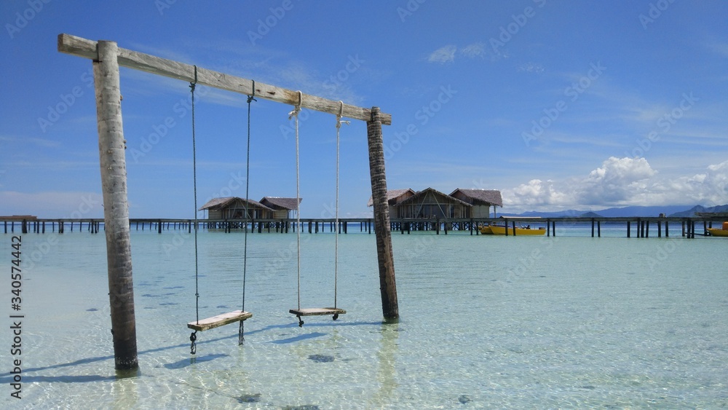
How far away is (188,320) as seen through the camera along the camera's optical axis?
331 inches

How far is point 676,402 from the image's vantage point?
4.59m

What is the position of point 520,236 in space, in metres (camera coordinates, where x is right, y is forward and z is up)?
(13.89, 44.53, -2.77)

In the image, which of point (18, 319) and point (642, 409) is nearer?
point (642, 409)

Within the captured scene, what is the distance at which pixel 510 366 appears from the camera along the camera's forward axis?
566cm

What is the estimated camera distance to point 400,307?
31.4ft

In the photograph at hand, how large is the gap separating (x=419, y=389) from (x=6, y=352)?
16.9ft

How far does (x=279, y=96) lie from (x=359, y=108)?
142cm

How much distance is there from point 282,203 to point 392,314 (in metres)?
48.3

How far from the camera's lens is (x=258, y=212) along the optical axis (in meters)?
55.9

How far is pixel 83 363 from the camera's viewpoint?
18.9 ft

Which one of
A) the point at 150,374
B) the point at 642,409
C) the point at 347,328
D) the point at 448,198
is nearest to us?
the point at 642,409

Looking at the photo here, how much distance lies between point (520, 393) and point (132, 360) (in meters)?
3.88

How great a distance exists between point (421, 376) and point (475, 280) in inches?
353

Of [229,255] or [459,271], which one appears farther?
[229,255]

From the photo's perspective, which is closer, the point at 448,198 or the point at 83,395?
the point at 83,395

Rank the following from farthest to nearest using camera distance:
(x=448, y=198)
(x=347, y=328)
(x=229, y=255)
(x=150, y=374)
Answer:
(x=448, y=198) > (x=229, y=255) > (x=347, y=328) > (x=150, y=374)

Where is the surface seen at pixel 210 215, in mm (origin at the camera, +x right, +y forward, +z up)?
(-17552, 57344, -1162)

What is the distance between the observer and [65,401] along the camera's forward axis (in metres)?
4.56

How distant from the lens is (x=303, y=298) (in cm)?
1109

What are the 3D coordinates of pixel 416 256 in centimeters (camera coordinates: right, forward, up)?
(237, 2258, -232)

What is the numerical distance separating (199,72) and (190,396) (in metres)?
3.42

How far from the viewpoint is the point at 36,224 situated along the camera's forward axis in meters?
60.2
